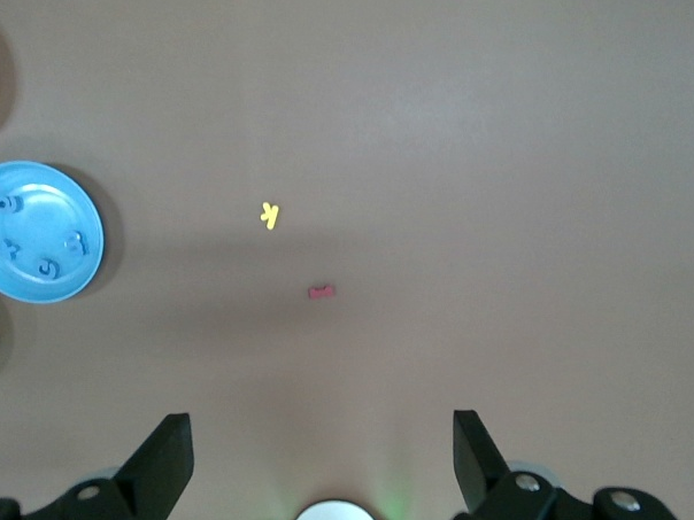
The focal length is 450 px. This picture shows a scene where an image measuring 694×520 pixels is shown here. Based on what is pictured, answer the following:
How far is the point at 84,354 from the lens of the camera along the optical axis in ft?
2.226

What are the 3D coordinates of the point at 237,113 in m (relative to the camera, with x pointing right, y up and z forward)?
(-0.149, 0.199, 0.601)

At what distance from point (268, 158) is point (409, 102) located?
207 millimetres

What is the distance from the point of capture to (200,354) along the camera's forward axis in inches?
26.61

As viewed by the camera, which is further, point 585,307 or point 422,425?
point 422,425

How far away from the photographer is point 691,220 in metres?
0.622

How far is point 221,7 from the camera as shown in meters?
0.573

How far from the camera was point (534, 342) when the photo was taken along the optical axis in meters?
0.664

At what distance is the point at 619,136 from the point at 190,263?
2.060 feet

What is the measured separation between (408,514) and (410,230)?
47.5 cm

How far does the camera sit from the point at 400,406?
0.690 metres

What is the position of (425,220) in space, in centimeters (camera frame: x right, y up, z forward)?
(11.1, 5.5, 62.8)

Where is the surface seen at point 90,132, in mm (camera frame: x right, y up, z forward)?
(-353, 176, 610)

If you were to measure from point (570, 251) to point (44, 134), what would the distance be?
75.7cm

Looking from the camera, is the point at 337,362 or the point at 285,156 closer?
the point at 285,156

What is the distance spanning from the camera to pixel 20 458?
0.717 m

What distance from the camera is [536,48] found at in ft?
1.894

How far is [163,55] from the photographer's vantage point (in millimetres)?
587

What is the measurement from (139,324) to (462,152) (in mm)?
533

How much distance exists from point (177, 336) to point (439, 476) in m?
0.470

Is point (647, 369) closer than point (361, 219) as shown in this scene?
No
